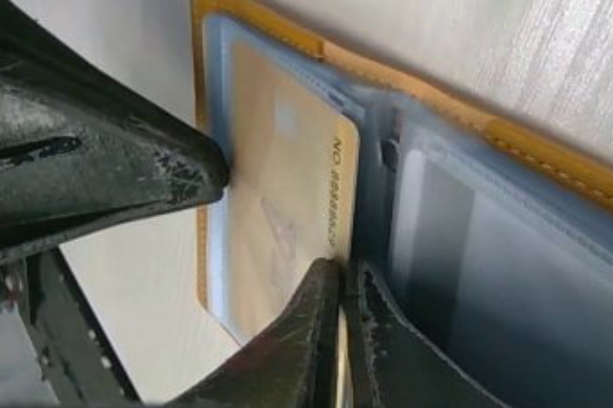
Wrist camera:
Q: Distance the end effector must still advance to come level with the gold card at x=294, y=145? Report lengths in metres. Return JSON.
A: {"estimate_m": 0.019}
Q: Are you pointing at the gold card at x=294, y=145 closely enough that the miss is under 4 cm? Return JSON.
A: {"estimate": true}
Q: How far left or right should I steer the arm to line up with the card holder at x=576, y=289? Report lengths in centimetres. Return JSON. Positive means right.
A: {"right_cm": 3.3}
